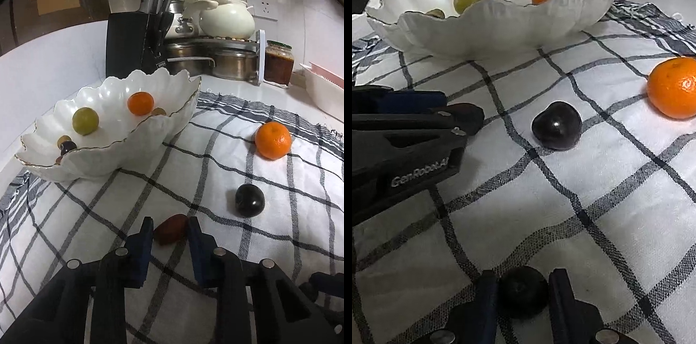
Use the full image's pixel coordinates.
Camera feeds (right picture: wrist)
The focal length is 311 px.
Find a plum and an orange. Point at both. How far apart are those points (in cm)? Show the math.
Plum: pixel (556, 126), depth ≈ 16.8 cm
Orange: pixel (681, 88), depth ≈ 16.7 cm
Offset across the image ≈ 8.5 cm
Depth offset = 16.8 − 16.7 = 0.1 cm
Distance = √(offset across the image² + depth offset²) = √(8.5² + 0.1²) = 8.5 cm
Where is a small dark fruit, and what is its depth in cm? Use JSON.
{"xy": [523, 297], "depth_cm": 11.3}
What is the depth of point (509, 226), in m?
0.151
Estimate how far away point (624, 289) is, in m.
0.123
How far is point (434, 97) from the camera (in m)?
0.190
